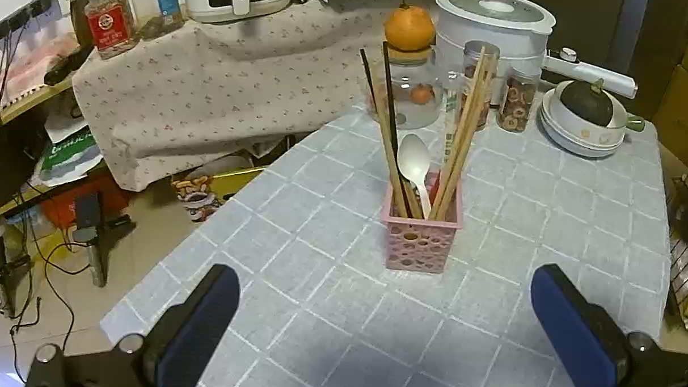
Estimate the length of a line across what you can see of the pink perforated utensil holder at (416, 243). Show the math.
Physical span ≈ 7.2 cm
Opposite edges: (386, 230), (459, 228)
Apparent span = √((459 − 386)² + (230 − 228)²) = 73 px
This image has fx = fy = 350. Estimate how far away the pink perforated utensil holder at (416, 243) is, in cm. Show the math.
Depth = focal length × physical span ÷ apparent span = 350 × 7.2 ÷ 73 = 34.5 cm
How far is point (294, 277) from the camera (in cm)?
38.2
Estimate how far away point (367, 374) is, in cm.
30.4
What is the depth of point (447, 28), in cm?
58.9
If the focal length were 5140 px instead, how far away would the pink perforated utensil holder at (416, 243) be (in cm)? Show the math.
Depth = focal length × physical span ÷ apparent span = 5140 × 7.2 ÷ 73 = 507.0 cm
